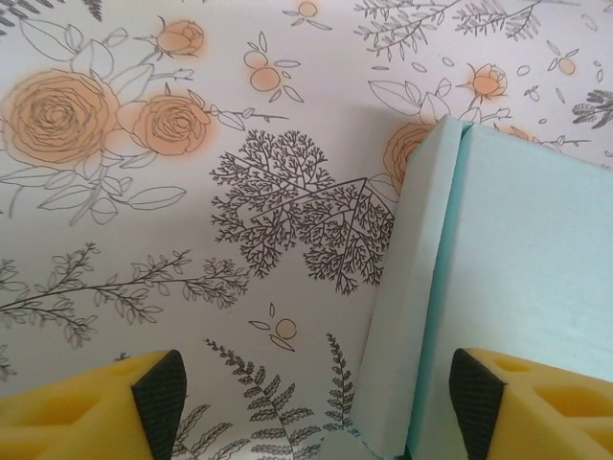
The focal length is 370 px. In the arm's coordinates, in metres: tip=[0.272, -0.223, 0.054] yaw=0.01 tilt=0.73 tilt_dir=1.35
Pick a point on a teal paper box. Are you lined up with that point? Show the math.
Teal paper box: pixel (536, 287)
Spot straight below the gripper: (293, 356)
Gap right in the picture ≈ 0.065 m
Gap up in the picture ≈ 0.019 m
Picture right, in the arm's axes = (cos(yaw), sin(yaw)) = (cos(0.01), sin(0.01)) = (1.000, 0.010)
Picture up, in the arm's axes = (-sin(yaw), cos(yaw)) = (-0.010, 1.000)
Move = gap right × picture right + gap up × picture up = 0.065 × (1.000, 0.010) + 0.019 × (-0.010, 1.000) = (0.065, 0.020) m
Goal = tip + move = (0.272, -0.223) + (0.065, 0.020) = (0.337, -0.203) m
Length of the move = √(0.065² + 0.020²) = 0.068 m
Lined up (within 0.02 m)? 0.068 ≥ 0.02, so no
